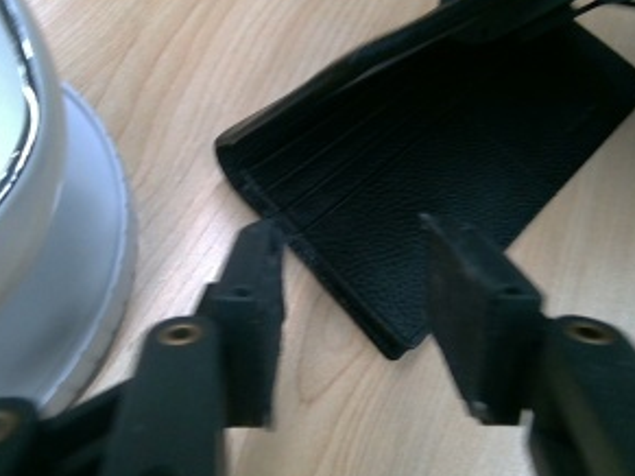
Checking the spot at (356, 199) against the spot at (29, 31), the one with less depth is the spot at (29, 31).
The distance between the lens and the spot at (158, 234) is 6.7 in.
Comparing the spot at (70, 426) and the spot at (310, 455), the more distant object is the spot at (310, 455).
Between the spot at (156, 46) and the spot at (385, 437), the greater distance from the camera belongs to the spot at (156, 46).
